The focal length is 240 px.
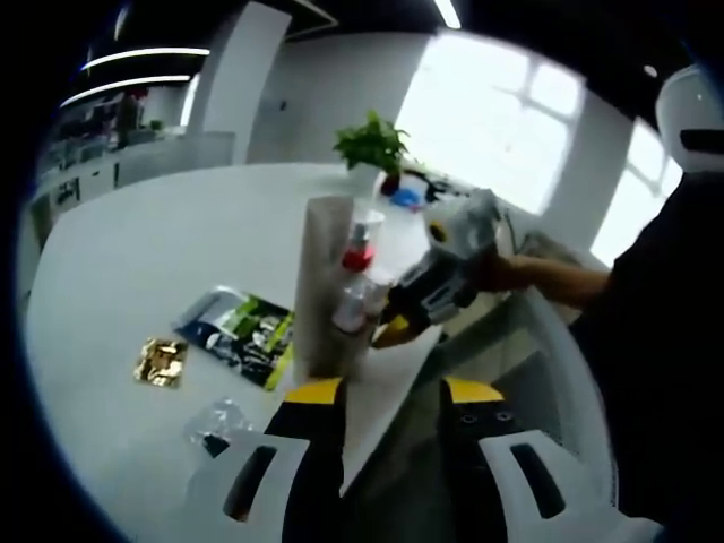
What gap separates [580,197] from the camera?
1642 millimetres

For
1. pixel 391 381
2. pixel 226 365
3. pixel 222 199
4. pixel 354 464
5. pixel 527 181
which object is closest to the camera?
pixel 354 464

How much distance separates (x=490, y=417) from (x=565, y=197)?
2498 millimetres

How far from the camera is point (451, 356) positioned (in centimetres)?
30.8

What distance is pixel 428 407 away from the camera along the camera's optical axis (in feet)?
0.843

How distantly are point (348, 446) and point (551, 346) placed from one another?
21.1cm

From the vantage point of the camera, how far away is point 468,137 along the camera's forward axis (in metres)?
1.930

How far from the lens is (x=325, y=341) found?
0.211m

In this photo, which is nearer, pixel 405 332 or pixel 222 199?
pixel 405 332

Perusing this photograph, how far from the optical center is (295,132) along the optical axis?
8.064 feet

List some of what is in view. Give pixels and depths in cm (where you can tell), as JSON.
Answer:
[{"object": "red-banded bottle", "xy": [358, 258], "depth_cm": 21.5}, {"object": "small bottle", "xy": [348, 308], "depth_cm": 19.0}, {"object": "tall grey storage box", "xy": [322, 272], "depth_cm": 17.1}, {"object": "white table", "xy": [147, 260]}, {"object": "potted plant", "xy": [373, 141], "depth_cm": 94.3}, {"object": "green-and-black pouch", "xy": [243, 334], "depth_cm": 24.4}]

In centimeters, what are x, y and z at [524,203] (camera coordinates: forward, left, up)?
(194.1, -133.2, 72.0)

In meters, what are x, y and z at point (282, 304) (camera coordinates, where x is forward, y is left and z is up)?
(0.312, 0.142, -0.037)

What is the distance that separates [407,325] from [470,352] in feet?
0.366

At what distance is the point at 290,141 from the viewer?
252.4 cm

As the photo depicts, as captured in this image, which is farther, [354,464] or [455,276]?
[455,276]

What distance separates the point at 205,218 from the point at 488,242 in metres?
0.574

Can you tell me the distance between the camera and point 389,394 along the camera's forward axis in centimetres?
24.8
